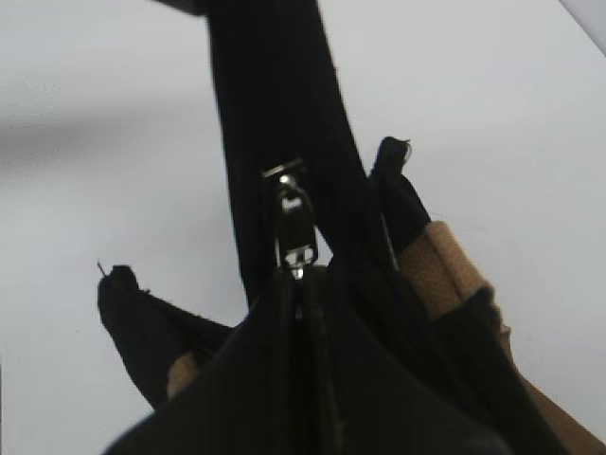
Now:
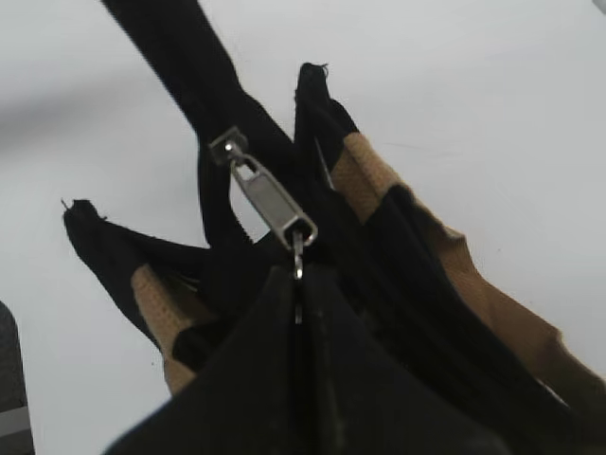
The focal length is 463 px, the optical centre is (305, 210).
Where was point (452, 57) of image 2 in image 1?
[498, 128]
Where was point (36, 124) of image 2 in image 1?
[57, 145]
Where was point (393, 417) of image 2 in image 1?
on the gripper
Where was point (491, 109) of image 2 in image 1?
[538, 187]
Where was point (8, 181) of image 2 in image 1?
[19, 202]
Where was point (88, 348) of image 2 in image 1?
[81, 404]
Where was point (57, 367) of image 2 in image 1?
[44, 422]
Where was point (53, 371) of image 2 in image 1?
[39, 425]
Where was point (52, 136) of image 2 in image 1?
[72, 159]
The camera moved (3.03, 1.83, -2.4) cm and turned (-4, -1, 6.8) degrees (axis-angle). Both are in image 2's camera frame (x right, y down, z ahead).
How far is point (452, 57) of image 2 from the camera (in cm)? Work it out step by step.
In image 1: (498, 128)
Lens distortion: small
With the camera's turn undone = (498, 128) rotated by (4, 1, -6.8) degrees = (498, 70)
Shift in x = 498 - 452 = 46 px
Pixels from centre = 498 - 305 = 193 px
Depth = (focal length * move right - pixels from centre * move ahead) / shift = (463 * 3.03 - 193 * (-2.4)) / 46 = (1402.89 - (-463.2)) / 46 = 1866.09 / 46 = 40.6 cm
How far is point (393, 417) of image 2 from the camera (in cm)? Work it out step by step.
In image 1: it moves with the camera, so can't triangulate
Depth: about 6.2 cm
